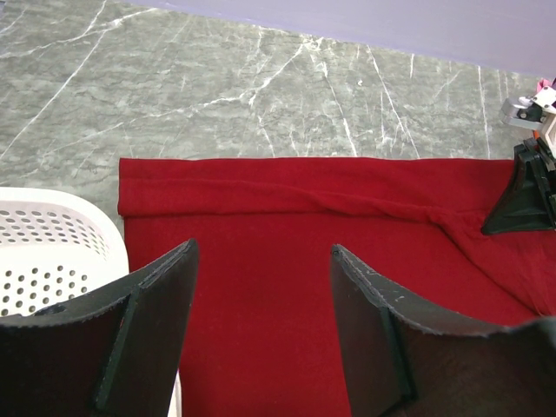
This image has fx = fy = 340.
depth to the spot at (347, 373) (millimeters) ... 115
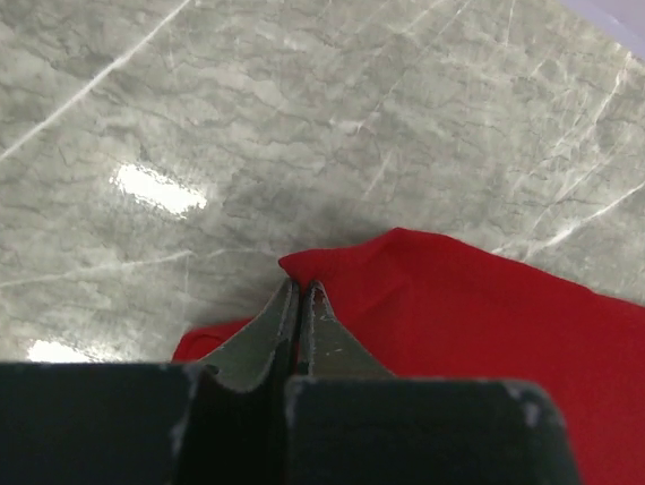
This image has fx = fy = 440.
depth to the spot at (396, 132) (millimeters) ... 229
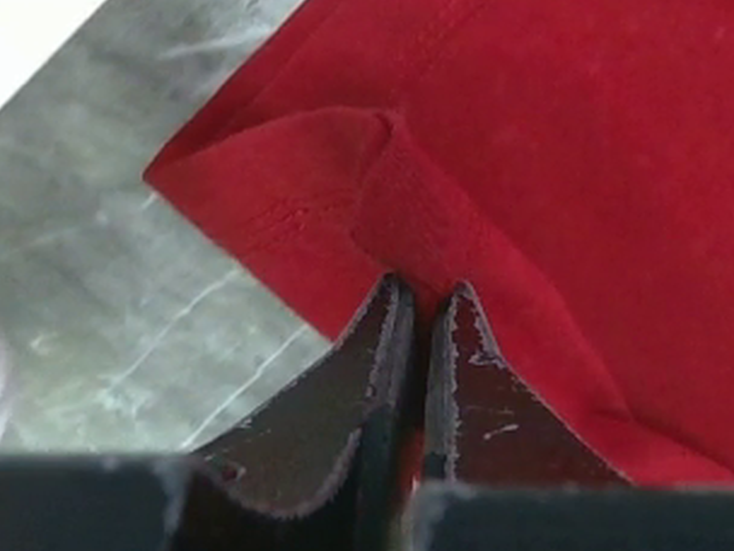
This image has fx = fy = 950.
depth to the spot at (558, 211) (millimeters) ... 222
